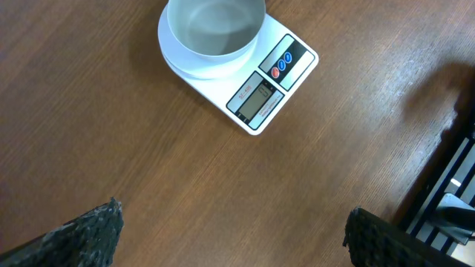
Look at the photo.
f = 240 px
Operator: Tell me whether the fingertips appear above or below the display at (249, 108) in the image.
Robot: below
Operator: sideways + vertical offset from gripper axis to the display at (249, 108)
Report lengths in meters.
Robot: right 0.017; down 0.045
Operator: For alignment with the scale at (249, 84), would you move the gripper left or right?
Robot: right
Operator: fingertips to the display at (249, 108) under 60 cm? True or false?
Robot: true
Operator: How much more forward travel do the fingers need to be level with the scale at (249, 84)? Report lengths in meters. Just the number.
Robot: 0.266
